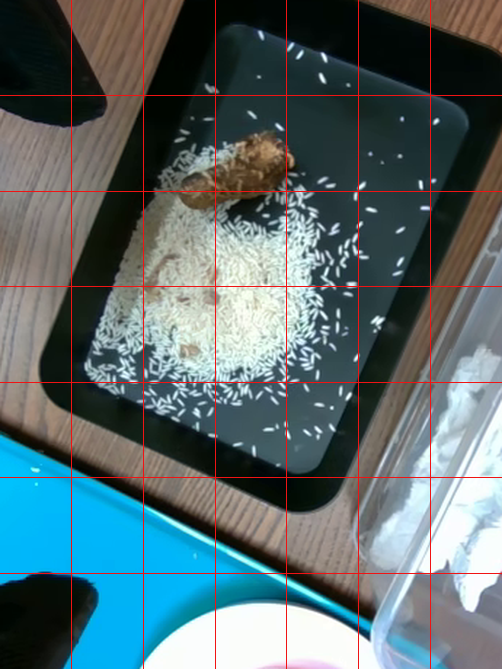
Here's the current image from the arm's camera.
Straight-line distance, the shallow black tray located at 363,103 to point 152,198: 5.6 inches.
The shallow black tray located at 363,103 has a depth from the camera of 11.5 inches.
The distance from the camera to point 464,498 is 10.2 inches.
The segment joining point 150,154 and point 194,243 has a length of 2.4 inches.
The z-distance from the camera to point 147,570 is 11.9 inches.
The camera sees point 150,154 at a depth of 11.7 inches.
